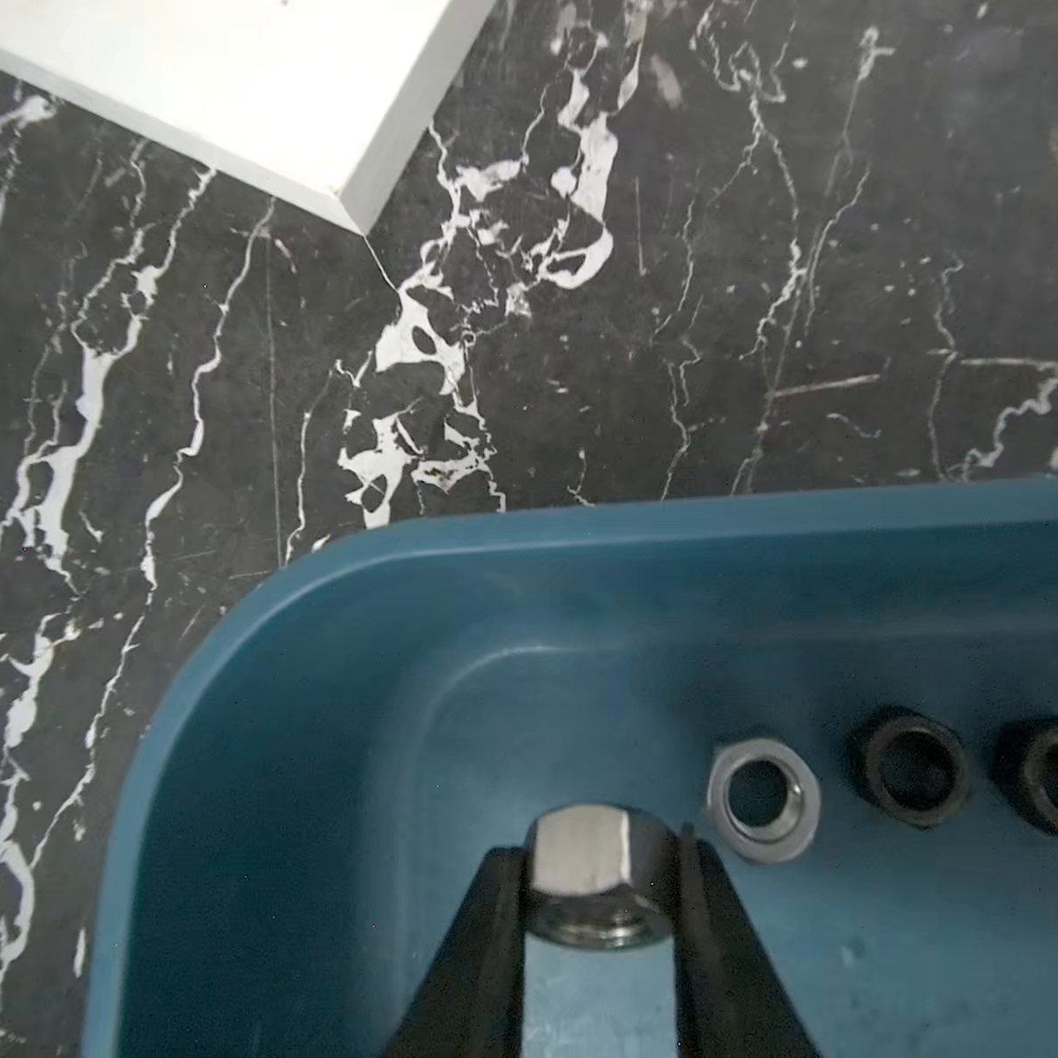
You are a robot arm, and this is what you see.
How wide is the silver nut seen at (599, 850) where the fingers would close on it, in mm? 21 mm
